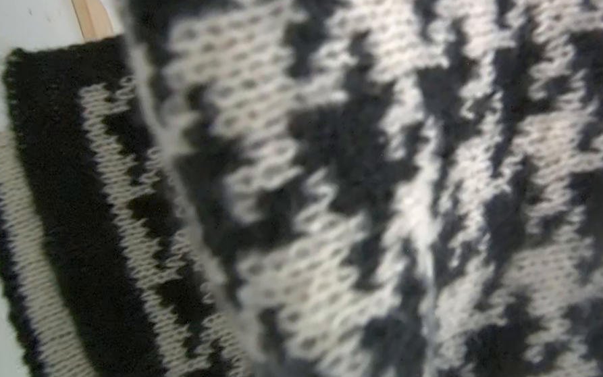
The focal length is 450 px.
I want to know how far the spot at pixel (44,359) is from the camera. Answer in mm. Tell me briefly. From the viewpoint of this photo, the spot at pixel (44,359) is 120mm away.
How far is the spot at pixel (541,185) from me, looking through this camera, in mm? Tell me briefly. The spot at pixel (541,185) lies at roughly 77mm from the camera.
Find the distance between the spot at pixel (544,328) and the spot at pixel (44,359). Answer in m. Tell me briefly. Straight-line distance, the spot at pixel (544,328) to the spot at pixel (44,359): 0.111m.
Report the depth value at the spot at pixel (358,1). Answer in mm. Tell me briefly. The camera is separated from the spot at pixel (358,1) by 56mm.
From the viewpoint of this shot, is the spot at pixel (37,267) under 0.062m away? Nope.
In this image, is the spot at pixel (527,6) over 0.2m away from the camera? Nope.
